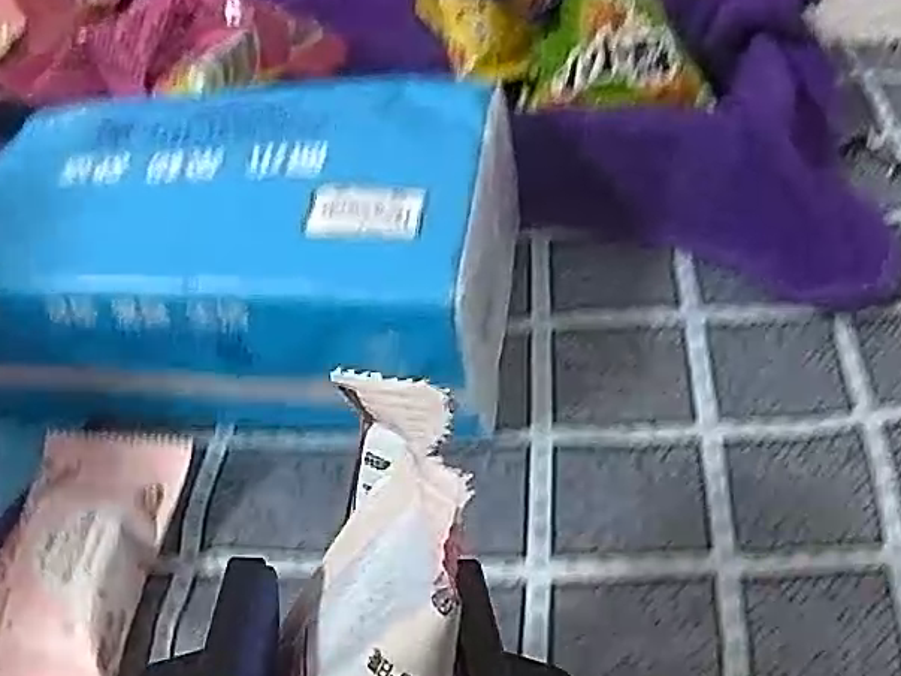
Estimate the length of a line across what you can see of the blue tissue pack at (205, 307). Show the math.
Actual span ≈ 9.1 cm
Endpoints: (204, 426), (209, 98)
Apparent span = sqrt((209 - 204)^2 + (426 - 98)^2) = 328 px
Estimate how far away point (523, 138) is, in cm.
26.3
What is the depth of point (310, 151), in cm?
22.6
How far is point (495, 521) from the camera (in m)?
0.214
